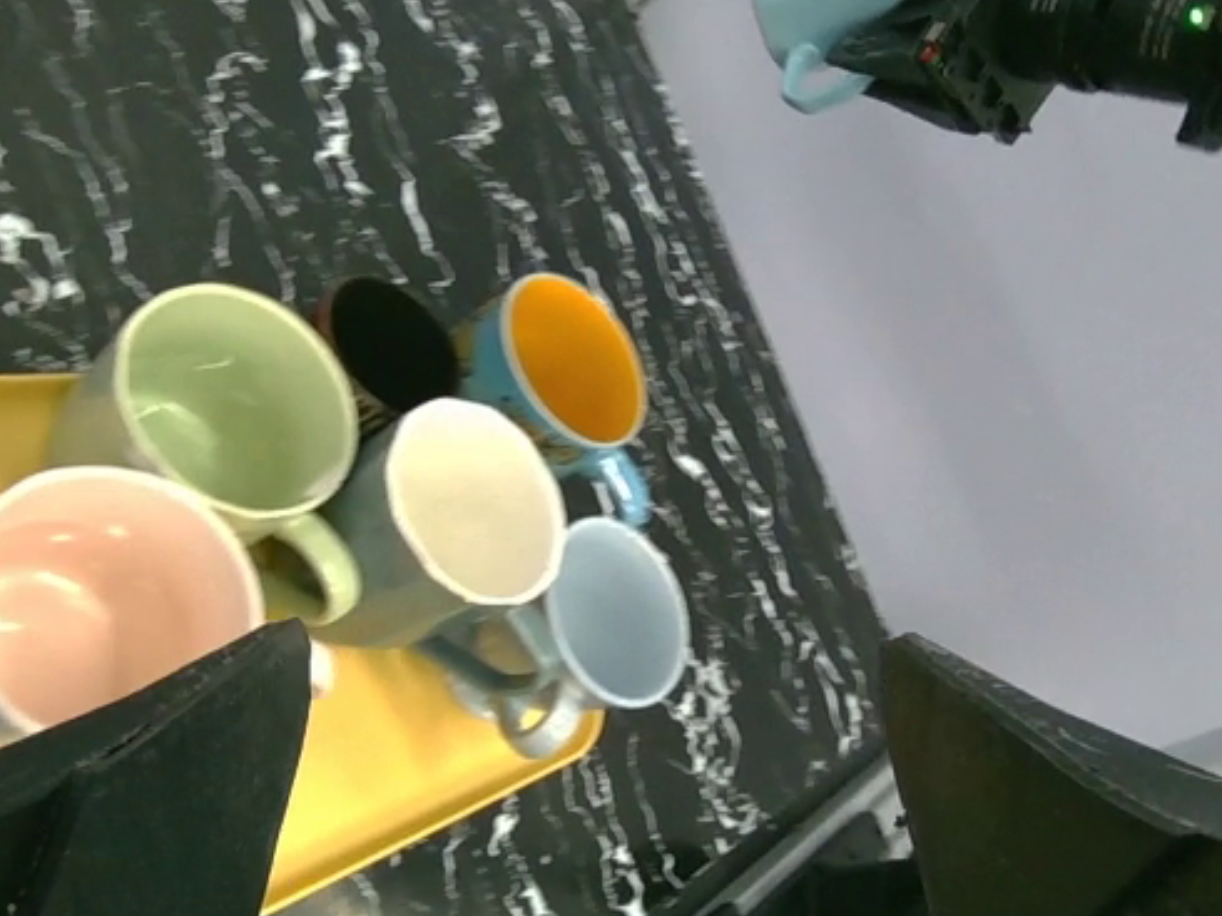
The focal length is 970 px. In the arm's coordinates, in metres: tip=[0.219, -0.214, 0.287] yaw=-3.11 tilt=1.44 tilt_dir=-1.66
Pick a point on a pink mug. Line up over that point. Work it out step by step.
Pink mug: pixel (90, 581)
Where the gripper would land: (14, 876)
Gap right in the picture ≈ -0.010 m (as if seen from straight overhead; perspective puts the point's pixel right of the landing spot)
Gap up in the picture ≈ 0.098 m
Picture right, in the arm's axes = (cos(yaw), sin(yaw)) = (cos(-3.11), sin(-3.11)) = (-1.000, -0.032)
Picture up, in the arm's axes = (-sin(yaw), cos(yaw)) = (0.032, -1.000)
Move = gap right * picture right + gap up * picture up = -0.010 * (-1.000, -0.032) + 0.098 * (0.032, -1.000) = (0.013, -0.098) m
Goal = tip + move = (0.219, -0.214) + (0.013, -0.098) = (0.232, -0.312) m
Distance to move = sqrt(0.013^2 + (-0.098)^2) = 0.099 m
Lined up already (within 0.02 m)? 0.099 >= 0.02, so no
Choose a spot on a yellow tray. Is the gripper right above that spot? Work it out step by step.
Yellow tray: pixel (399, 762)
Where the gripper would land: (14, 876)
Gap right in the picture ≈ 0.138 m
Gap up in the picture ≈ 0.069 m
Picture right, in the arm's axes = (cos(yaw), sin(yaw)) = (cos(-3.11), sin(-3.11)) = (-1.000, -0.032)
Picture up, in the arm's axes = (-sin(yaw), cos(yaw)) = (0.032, -1.000)
Move = gap right * picture right + gap up * picture up = 0.138 * (-1.000, -0.032) + 0.069 * (0.032, -1.000) = (-0.136, -0.073) m
Goal = tip + move = (0.219, -0.214) + (-0.136, -0.073) = (0.083, -0.287) m
Distance to move = sqrt((-0.136)^2 + (-0.073)^2) = 0.154 m
Lined up (within 0.02 m)? 0.154 >= 0.02, so no
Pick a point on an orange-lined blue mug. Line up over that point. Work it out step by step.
Orange-lined blue mug: pixel (548, 357)
Where the gripper would land: (14, 876)
Gap right in the picture ≈ 0.142 m
Gap up in the picture ≈ 0.255 m
Picture right, in the arm's axes = (cos(yaw), sin(yaw)) = (cos(-3.11), sin(-3.11)) = (-1.000, -0.032)
Picture up, in the arm's axes = (-sin(yaw), cos(yaw)) = (0.032, -1.000)
Move = gap right * picture right + gap up * picture up = 0.142 * (-1.000, -0.032) + 0.255 * (0.032, -1.000) = (-0.134, -0.260) m
Goal = tip + move = (0.219, -0.214) + (-0.134, -0.260) = (0.085, -0.474) m
Distance to move = sqrt((-0.134)^2 + (-0.260)^2) = 0.292 m
Lined up already (within 0.02 m)? 0.292 >= 0.02, so no
